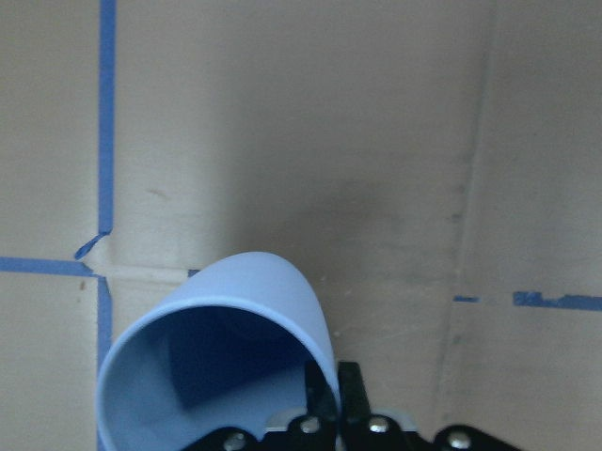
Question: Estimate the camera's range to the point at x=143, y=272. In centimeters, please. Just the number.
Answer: 29.3

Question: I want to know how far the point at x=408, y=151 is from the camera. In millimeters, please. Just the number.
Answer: 279

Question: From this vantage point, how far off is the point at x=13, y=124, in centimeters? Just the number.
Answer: 27.6

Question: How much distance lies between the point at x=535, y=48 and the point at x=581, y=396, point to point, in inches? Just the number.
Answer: 9.6

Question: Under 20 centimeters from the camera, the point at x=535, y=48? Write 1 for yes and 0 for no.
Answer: 0

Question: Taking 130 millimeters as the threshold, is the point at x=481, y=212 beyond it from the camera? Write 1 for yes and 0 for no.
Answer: 1

